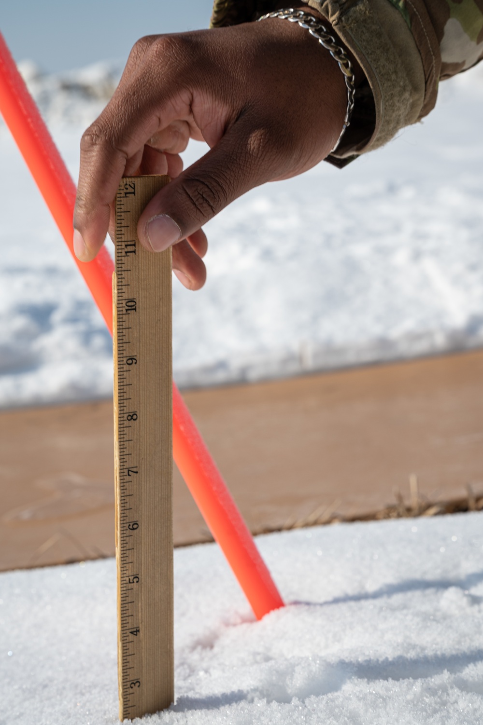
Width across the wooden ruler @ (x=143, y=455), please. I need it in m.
I'd estimate 0.02 m.
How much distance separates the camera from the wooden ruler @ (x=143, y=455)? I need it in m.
Its depth is about 0.45 m.
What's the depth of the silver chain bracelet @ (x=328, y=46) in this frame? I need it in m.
The camera is 0.47 m from the silver chain bracelet @ (x=328, y=46).
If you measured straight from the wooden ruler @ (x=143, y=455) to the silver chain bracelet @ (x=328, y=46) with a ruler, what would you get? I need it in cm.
The distance is about 21 cm.
